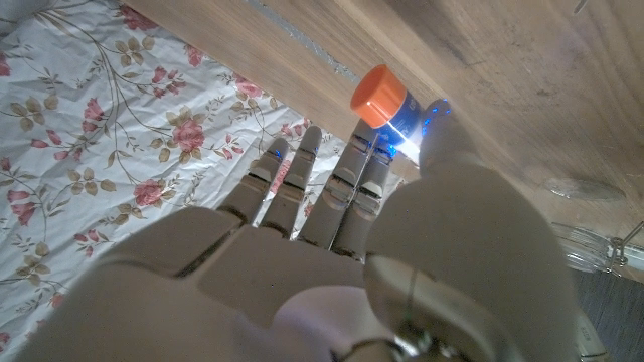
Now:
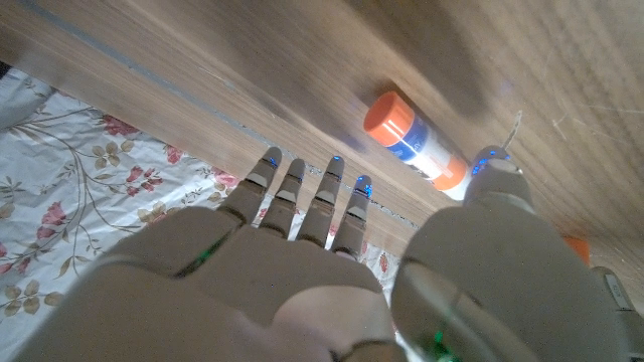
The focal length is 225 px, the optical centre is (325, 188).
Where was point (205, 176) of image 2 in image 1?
[227, 83]
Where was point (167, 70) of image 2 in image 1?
out of view
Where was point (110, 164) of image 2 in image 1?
[134, 62]
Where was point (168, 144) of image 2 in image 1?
[188, 43]
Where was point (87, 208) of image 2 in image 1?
[120, 106]
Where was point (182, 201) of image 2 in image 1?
[206, 108]
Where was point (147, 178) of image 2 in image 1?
[171, 80]
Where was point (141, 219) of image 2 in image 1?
[170, 122]
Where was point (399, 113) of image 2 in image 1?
moved
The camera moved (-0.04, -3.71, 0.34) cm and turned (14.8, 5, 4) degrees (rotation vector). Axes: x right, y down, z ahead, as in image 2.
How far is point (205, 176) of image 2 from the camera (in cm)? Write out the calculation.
In image 1: (227, 83)
Lens distortion: small, but non-square pixels can throw off triangulation
Estimated depth ≈ 46.5 cm
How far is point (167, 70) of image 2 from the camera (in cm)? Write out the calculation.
In image 1: out of view, so can't triangulate
Estimated depth ≈ 20.5 cm
